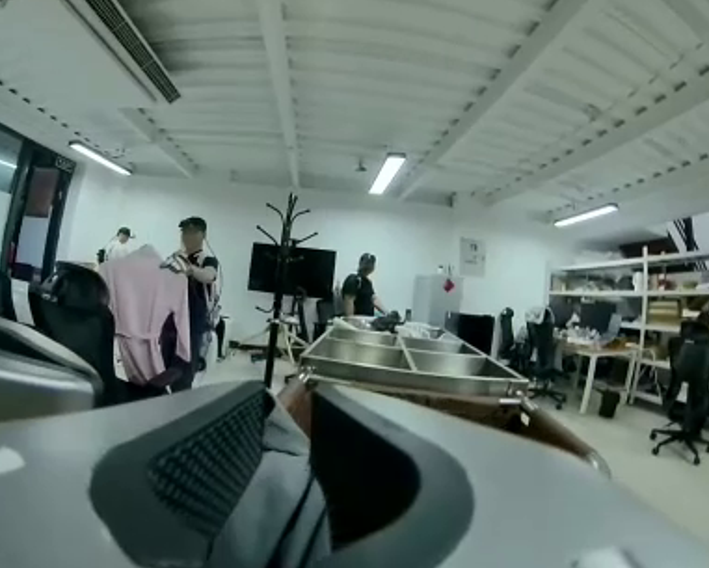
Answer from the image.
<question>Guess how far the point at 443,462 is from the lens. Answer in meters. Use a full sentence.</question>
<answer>The point at 443,462 sits 0.062 m from the camera.</answer>
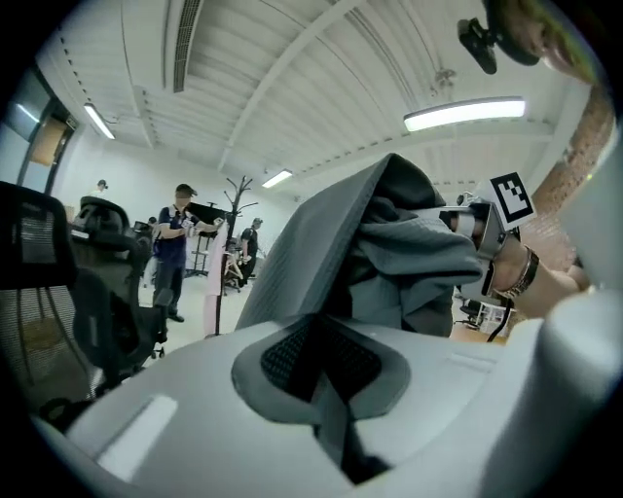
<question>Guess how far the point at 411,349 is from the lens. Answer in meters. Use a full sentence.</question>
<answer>The point at 411,349 sits 0.051 m from the camera.</answer>
